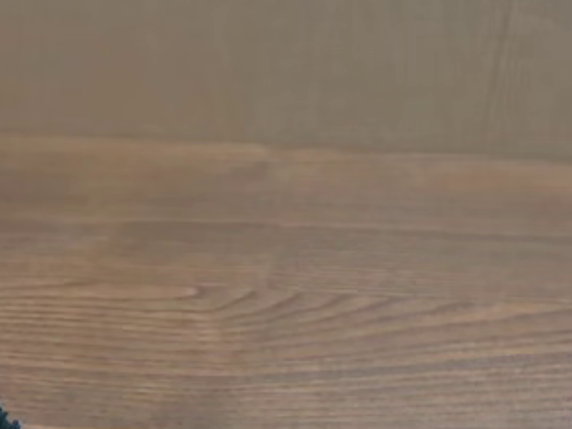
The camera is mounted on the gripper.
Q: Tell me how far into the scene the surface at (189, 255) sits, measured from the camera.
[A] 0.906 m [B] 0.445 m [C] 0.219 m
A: B
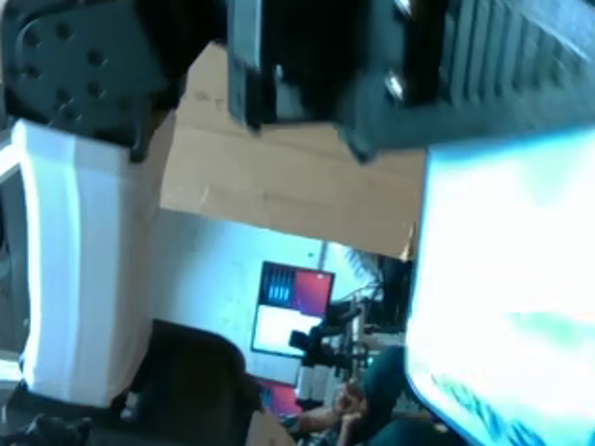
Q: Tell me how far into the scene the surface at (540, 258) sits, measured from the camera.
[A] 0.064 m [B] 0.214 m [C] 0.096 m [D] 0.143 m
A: D
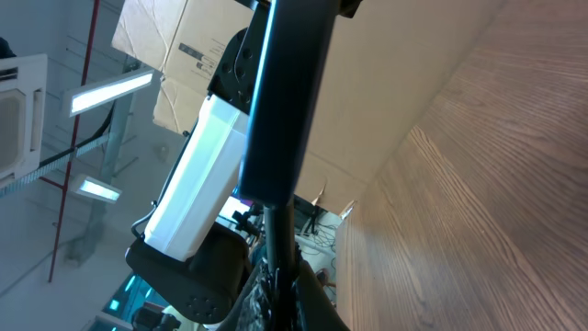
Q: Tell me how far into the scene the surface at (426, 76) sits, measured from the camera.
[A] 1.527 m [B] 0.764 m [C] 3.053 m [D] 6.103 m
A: B
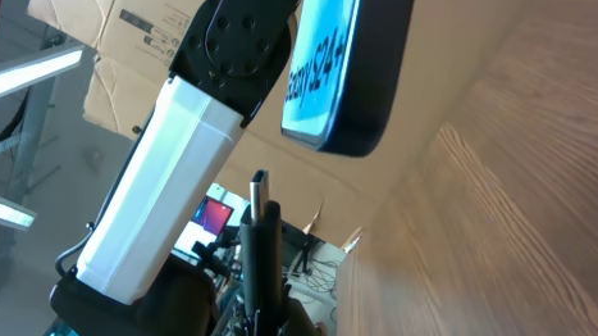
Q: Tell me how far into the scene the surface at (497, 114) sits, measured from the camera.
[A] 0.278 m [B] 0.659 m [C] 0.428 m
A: B
